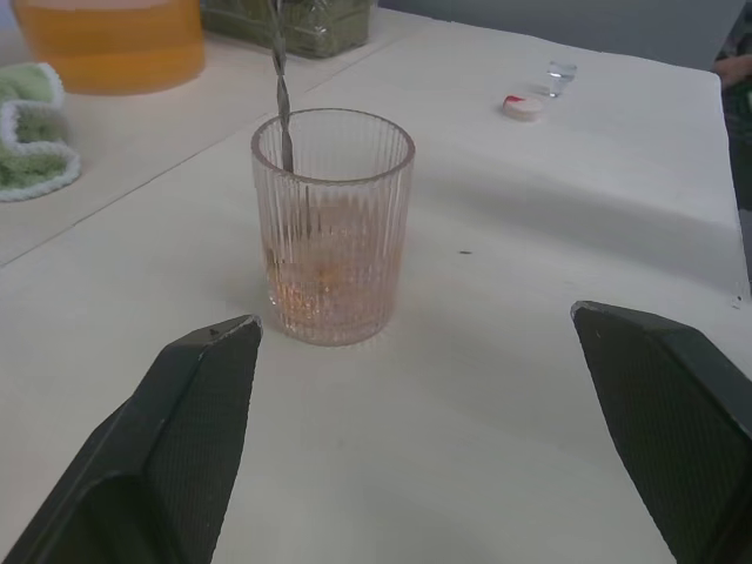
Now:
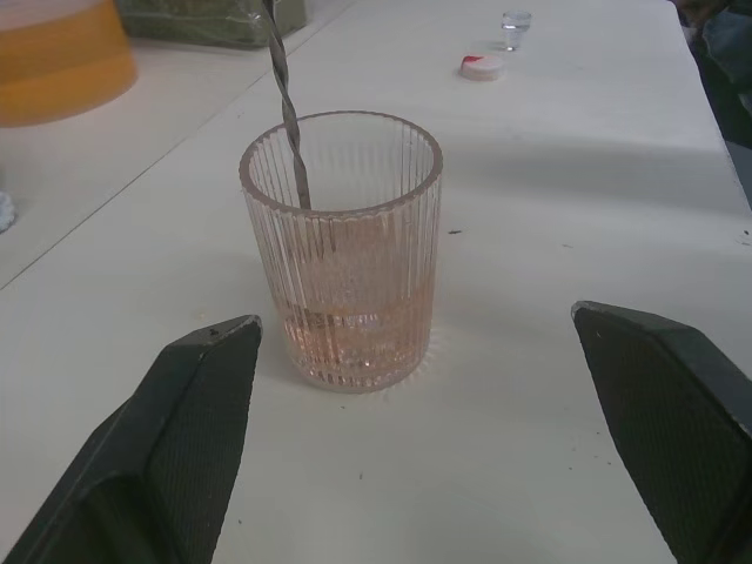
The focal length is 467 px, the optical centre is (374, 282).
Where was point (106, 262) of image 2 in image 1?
[151, 226]
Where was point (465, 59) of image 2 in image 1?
[508, 98]
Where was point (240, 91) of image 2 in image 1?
[295, 94]
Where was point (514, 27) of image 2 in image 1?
[559, 76]
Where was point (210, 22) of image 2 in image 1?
[280, 29]
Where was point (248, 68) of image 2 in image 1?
[307, 75]
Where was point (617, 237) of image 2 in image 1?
[612, 283]
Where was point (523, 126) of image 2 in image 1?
[548, 169]
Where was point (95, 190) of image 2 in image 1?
[152, 162]
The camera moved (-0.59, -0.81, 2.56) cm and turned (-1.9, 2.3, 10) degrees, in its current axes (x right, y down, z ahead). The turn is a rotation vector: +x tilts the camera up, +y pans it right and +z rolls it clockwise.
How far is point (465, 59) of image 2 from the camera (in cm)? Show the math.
Same point in image 1: (508, 98)
Lens distortion: small
Corrected for the turn = (508, 98) rotated by (1.9, -2.3, -10) degrees = (454, 63)
Shift in x = 454 - 465 = -11 px
Pixels from centre = 454 - 374 = 80 px
Depth = (focal length × move right - pixels from centre × move ahead) / shift = (467 × (-0.59) - 80 × 2.56) / (-11) = (-275.53 - 204.8) / (-11) = -480.33 / (-11) = 43.7 cm
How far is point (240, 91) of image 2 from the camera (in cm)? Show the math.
Same point in image 1: (295, 94)
Lens distortion: small
Corrected for the turn = (295, 94) rotated by (1.9, -2.3, -10) degrees = (241, 93)
Shift in y = 93 - 91 = 2 px, too small to triangulate
Depth by eye ≈ 42.4 cm
